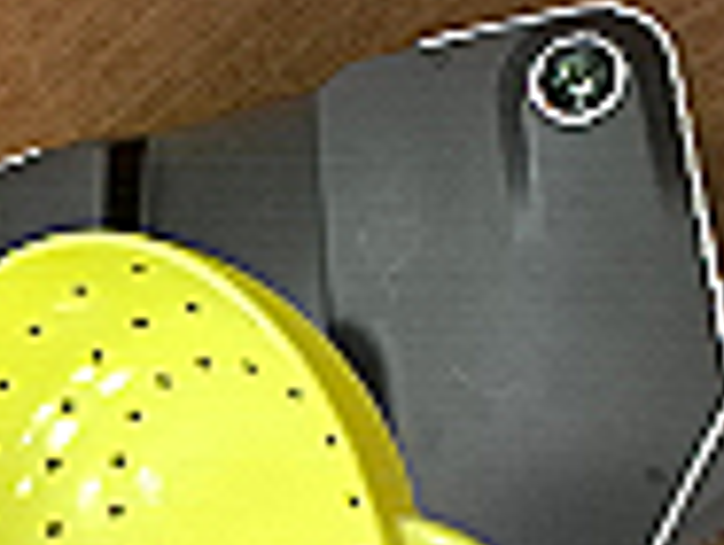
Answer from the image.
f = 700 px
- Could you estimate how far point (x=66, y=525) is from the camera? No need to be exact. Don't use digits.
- seventeen centimetres
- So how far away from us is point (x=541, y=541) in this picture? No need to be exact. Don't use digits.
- forty centimetres
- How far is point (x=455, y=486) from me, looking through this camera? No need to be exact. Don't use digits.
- forty-two centimetres
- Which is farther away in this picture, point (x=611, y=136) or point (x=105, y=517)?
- point (x=611, y=136)
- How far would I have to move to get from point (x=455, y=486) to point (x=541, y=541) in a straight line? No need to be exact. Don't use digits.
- six centimetres
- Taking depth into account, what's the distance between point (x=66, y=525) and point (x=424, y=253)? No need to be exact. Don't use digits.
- thirty-two centimetres
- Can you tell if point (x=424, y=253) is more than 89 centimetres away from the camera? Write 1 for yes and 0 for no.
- 0
